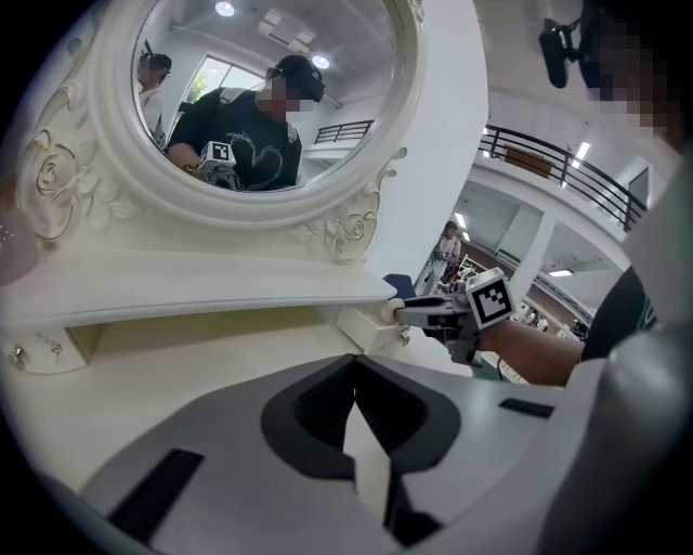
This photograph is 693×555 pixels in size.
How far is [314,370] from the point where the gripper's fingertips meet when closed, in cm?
4.0

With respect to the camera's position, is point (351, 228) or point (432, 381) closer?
point (432, 381)

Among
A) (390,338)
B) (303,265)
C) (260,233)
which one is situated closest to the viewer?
(260,233)

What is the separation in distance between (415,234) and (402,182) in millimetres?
289

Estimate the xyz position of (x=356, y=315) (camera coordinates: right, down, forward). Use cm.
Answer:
(1.2, 7.5, 29.9)

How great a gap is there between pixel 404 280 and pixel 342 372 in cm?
79.2

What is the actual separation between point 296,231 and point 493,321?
35.5 cm

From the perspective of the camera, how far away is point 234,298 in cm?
15.8

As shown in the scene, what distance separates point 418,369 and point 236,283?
21.2 cm

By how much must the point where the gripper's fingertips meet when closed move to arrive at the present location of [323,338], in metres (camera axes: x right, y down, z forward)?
(-0.058, 0.064, 0.182)

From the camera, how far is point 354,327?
11.82 inches

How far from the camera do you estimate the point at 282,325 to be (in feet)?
0.910

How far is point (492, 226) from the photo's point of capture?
10.653 ft

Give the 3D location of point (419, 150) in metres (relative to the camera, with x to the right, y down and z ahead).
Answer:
(0.219, -0.397, 0.419)

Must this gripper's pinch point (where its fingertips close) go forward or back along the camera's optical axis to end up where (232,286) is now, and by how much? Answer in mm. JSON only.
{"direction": "forward", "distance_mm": 64}

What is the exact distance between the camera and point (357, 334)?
0.294 meters

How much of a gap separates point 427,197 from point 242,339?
74.1 centimetres

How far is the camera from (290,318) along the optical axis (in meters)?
0.303

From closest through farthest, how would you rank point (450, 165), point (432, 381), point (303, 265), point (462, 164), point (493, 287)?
point (432, 381) → point (493, 287) → point (303, 265) → point (450, 165) → point (462, 164)

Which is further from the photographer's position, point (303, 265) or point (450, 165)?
point (450, 165)

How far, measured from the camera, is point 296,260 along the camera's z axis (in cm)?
32.0

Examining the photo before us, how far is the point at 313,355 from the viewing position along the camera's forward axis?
0.250 meters

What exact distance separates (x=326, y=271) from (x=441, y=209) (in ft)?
2.424

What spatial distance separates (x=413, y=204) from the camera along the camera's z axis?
1.823ft

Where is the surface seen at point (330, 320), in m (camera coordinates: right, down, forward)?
(-0.040, 0.093, 0.335)

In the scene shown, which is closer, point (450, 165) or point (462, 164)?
point (450, 165)

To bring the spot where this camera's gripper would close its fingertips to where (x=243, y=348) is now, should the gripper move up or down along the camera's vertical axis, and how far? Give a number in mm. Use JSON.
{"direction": "down", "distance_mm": 52}
